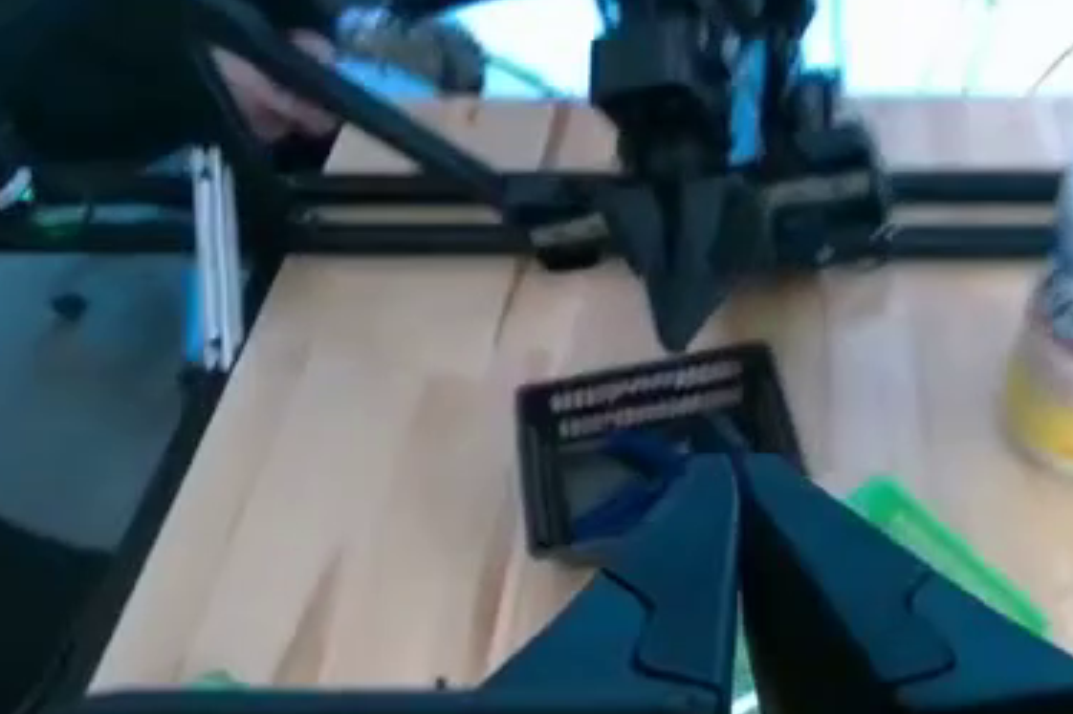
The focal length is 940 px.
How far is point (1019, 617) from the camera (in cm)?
45.6
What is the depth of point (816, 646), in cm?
7.2
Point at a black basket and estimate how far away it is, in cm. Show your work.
Location: (701, 402)
Edge pixels: (522, 482), (793, 429)
Apparent span = √((793 − 522)² + (482 − 429)²) = 276 px
True span ≈ 16.1 cm
Distance = focal length × true span ÷ apparent span = 940 × 16.1 ÷ 276 = 54.8 cm
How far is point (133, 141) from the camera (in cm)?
78.3
